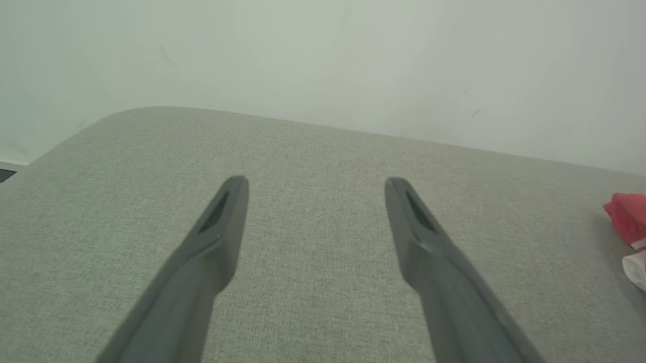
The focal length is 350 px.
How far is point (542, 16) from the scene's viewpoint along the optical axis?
0.552 meters

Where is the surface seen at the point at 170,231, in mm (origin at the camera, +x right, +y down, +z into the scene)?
(-117, 39, 255)

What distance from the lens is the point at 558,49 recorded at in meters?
0.576

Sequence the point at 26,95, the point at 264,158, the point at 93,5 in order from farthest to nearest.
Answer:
the point at 26,95
the point at 93,5
the point at 264,158

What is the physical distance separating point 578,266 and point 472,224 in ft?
0.287

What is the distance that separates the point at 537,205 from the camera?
355mm

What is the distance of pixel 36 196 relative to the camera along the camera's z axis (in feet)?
0.913

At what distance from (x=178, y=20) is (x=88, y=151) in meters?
0.337

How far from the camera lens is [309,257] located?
0.251m

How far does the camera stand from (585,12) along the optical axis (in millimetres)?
547

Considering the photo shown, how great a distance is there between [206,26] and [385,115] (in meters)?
0.361

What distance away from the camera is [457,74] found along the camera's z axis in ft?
1.975

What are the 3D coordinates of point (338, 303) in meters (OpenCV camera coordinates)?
(0.010, 0.080, 0.224)

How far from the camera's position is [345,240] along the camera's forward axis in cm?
27.0

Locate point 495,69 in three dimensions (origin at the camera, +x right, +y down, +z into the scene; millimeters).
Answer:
(302, -195, 597)

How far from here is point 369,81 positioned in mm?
613

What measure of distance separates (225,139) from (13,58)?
1.885 feet

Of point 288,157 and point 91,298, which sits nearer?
point 91,298

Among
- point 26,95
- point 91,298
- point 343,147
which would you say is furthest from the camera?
point 26,95

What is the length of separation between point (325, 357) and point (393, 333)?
46mm

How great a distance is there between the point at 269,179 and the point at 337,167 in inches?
2.96

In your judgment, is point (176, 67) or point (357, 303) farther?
point (176, 67)

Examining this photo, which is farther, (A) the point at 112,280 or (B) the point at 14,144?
(B) the point at 14,144
